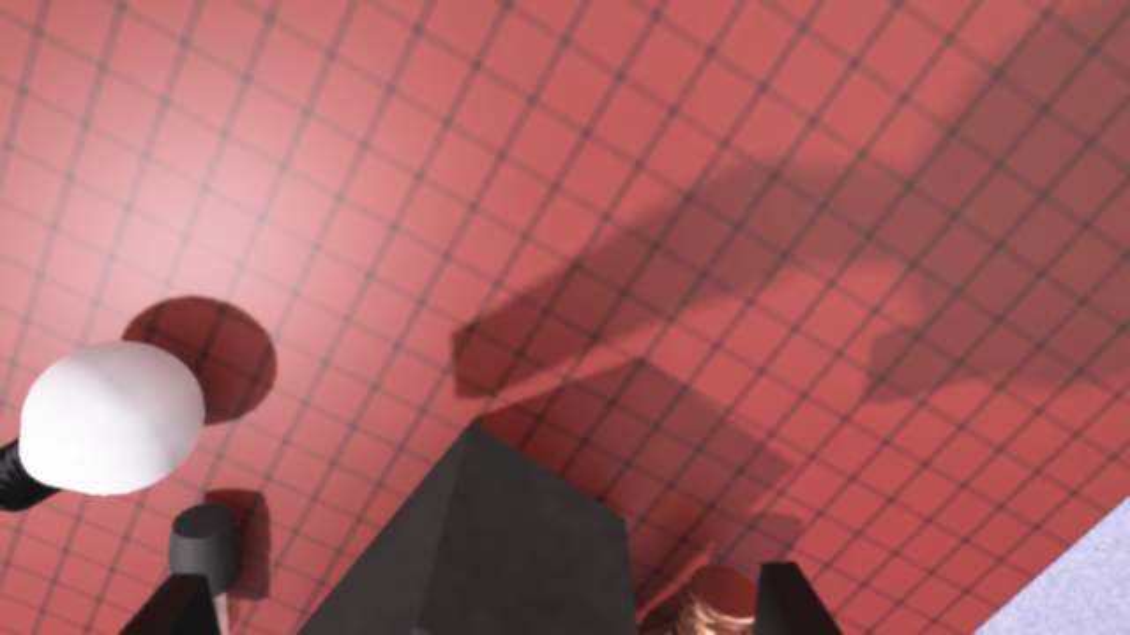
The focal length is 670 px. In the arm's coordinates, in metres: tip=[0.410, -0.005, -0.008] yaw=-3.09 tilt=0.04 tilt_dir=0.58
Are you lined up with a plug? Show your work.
Plug: at (210, 552)
Spot straight below the gripper: (515, 425)
Gap right in the picture ≈ -0.068 m
Gap up in the picture ≈ -0.027 m
Picture right, in the arm's axes = (cos(yaw), sin(yaw)) = (cos(-3.09), sin(-3.09)) = (-0.999, -0.052)
Picture up, in the arm's axes = (-sin(yaw), cos(yaw)) = (0.052, -0.999)
Move = gap right × picture right + gap up × picture up = -0.068 × (-0.999, -0.052) + (-0.027) × (0.052, -0.999) = (0.067, 0.031) m
Goal = tip + move = (0.410, -0.005) + (0.067, 0.031) = (0.477, 0.026) m
Distance to move = √(0.067² + 0.031²) = 0.074 m
Lined up (within 0.02 m)? 0.074 ≥ 0.02, so no
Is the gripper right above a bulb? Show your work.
Bulb: at (103, 424)
Spot straight below the gripper: (515, 425)
Gap right in the picture ≈ -0.071 m
Gap up in the picture ≈ 0.017 m
Picture right, in the arm's axes = (cos(yaw), sin(yaw)) = (cos(-3.09), sin(-3.09)) = (-0.999, -0.052)
Picture up, in the arm's axes = (-sin(yaw), cos(yaw)) = (0.052, -0.999)
Move = gap right × picture right + gap up × picture up = -0.071 × (-0.999, -0.052) + 0.017 × (0.052, -0.999) = (0.072, -0.013) m
Goal = tip + move = (0.410, -0.005) + (0.072, -0.013) = (0.482, -0.018) m
Distance to move = √(0.072² + (-0.013)²) = 0.073 m
Lined up (within 0.02 m)? 0.073 ≥ 0.02, so no
